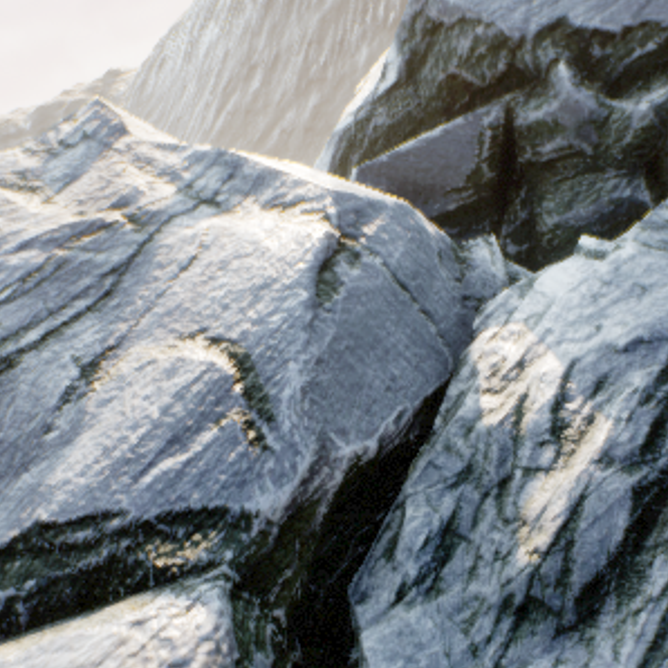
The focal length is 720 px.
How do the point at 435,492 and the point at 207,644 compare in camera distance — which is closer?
the point at 207,644

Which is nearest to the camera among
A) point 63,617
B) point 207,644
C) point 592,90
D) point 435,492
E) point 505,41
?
point 207,644

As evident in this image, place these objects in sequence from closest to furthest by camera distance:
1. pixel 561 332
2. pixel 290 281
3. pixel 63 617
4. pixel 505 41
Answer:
pixel 63 617, pixel 561 332, pixel 290 281, pixel 505 41

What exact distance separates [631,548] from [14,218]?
368 inches

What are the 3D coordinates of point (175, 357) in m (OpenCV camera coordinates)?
(-1.56, 0.29, 7.45)

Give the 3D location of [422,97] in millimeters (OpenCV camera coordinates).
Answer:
(1718, -4265, 14161)

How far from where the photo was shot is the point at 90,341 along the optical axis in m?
8.29

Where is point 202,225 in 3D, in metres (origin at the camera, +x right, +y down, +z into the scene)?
(-1.55, -1.24, 9.26)

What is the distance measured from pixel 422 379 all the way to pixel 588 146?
19.4ft

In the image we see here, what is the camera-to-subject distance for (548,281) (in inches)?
310

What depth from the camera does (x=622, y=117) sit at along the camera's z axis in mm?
10532

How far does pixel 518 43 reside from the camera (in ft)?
38.7

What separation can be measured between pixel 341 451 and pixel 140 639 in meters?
2.25

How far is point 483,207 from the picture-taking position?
41.8ft

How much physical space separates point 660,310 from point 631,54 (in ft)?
19.6

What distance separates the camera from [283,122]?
81.4 m

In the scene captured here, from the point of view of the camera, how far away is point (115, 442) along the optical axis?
677 centimetres

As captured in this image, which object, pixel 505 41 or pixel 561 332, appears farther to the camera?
pixel 505 41

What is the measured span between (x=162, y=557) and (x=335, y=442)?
1.68 meters

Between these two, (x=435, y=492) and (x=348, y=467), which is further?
(x=435, y=492)

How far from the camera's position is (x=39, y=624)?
5.94m

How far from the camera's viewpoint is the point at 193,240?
9096 mm

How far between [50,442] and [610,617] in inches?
216
